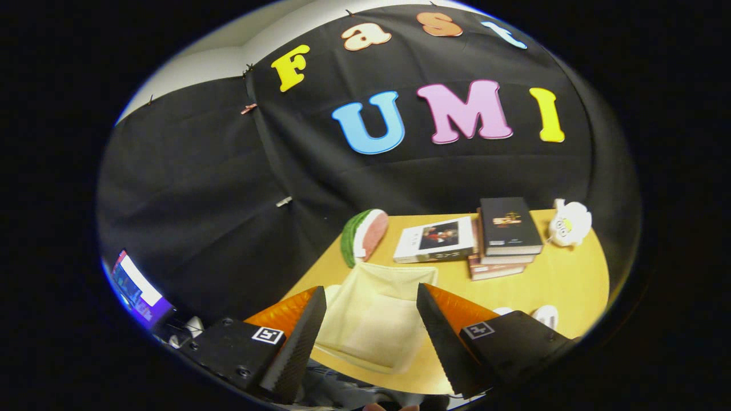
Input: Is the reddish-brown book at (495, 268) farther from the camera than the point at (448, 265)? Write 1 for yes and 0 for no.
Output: 0
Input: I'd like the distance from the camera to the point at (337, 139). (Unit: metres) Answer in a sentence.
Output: The point at (337, 139) sits 0.859m from the camera.
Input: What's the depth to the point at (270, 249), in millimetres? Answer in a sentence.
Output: Seen from the camera, the point at (270, 249) lies at a depth of 987mm.
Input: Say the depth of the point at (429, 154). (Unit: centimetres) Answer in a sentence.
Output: The z-distance from the camera to the point at (429, 154) is 75.5cm.
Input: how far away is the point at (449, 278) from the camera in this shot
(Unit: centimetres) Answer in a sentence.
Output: From where the picture was taken, the point at (449, 278) is about 49.6cm away.
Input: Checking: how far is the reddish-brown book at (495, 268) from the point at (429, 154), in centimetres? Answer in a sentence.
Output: The reddish-brown book at (495, 268) and the point at (429, 154) are 58.7cm apart.
